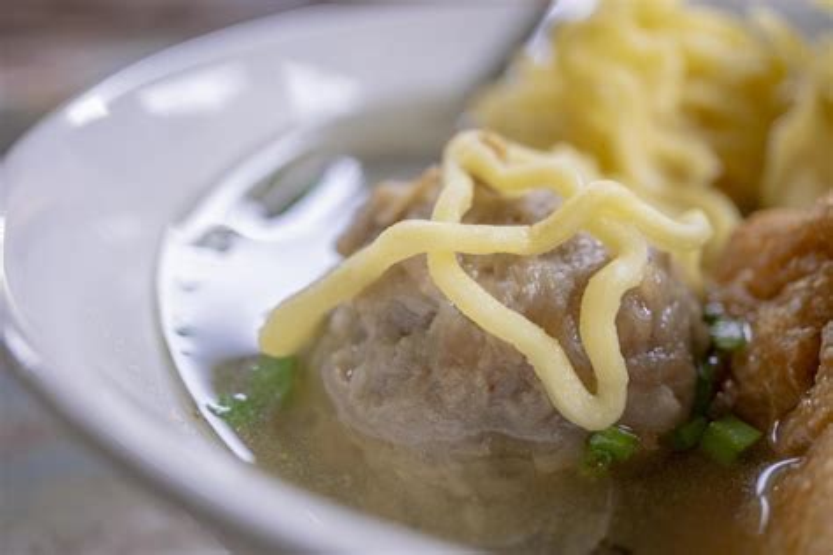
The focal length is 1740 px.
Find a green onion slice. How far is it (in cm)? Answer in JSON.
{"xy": [728, 439], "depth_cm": 18.3}
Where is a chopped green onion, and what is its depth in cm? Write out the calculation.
Pixel: (259, 392)
Opposite edges: (225, 420), (296, 360)
Apparent size = √((296 − 225)² + (420 − 360)²) = 93 px
Physical size ≈ 1.0 cm
Distance from the camera = focal length × physical size ÷ apparent size = 1740 × 1.0 ÷ 93 = 18.7 cm
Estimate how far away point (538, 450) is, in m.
0.180
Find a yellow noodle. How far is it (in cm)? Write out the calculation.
Pixel: (528, 241)
Opposite edges: (271, 315), (707, 237)
Apparent size = √((707 − 271)² + (315 − 237)²) = 443 px
Physical size ≈ 4.5 cm
Distance from the camera = focal length × physical size ÷ apparent size = 1740 × 4.5 ÷ 443 = 17.7 cm
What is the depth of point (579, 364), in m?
0.177
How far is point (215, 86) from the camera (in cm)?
25.7
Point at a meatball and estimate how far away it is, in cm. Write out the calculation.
Pixel: (477, 371)
Opposite edges: (325, 332), (702, 343)
Apparent size = √((702 − 325)² + (343 − 332)²) = 377 px
Physical size ≈ 3.9 cm
Distance from the camera = focal length × physical size ÷ apparent size = 1740 × 3.9 ÷ 377 = 18.0 cm
